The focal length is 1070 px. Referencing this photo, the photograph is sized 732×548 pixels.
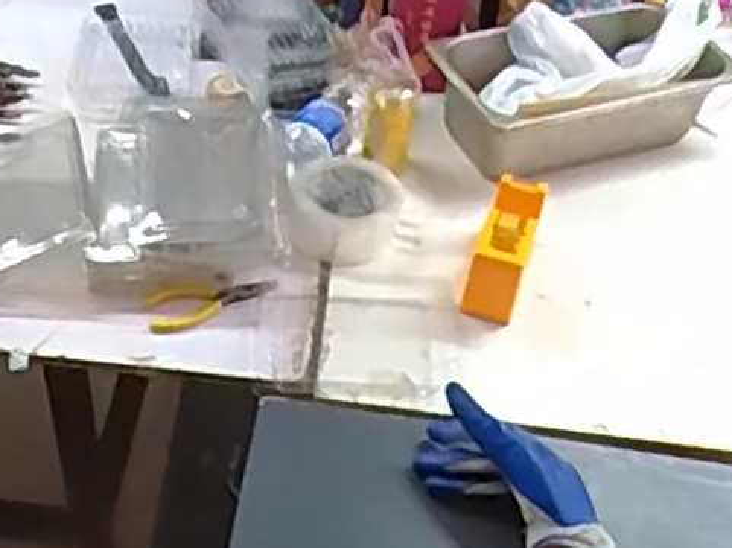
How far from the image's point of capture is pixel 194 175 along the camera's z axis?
42.43 inches

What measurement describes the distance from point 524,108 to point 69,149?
1.545ft

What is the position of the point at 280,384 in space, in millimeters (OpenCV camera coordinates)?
(-77, 100, 965)

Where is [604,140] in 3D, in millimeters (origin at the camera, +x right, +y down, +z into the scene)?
(258, -144, 1186)

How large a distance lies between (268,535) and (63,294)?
1.007ft

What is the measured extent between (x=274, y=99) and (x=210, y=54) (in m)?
0.133

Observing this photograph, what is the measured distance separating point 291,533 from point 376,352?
0.651 ft

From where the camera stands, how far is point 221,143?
107.9 cm

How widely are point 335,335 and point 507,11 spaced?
50.2 centimetres

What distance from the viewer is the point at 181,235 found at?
3.224 feet

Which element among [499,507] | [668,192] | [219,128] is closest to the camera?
[499,507]

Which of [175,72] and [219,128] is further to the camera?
[175,72]

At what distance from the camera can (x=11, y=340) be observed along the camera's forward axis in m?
0.930

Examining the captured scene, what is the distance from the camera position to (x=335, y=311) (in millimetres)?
1012

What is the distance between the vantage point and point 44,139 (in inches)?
42.64

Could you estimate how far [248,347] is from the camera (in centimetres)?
97.2

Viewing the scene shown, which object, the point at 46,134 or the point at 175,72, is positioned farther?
the point at 175,72

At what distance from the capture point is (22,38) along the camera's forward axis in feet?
4.430

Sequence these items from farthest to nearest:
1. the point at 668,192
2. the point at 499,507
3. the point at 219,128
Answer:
the point at 668,192, the point at 219,128, the point at 499,507

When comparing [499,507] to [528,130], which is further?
[528,130]

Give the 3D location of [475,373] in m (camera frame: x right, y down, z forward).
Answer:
(0.099, 0.091, 0.981)

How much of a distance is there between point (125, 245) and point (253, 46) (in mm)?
447

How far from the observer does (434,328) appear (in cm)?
100.5
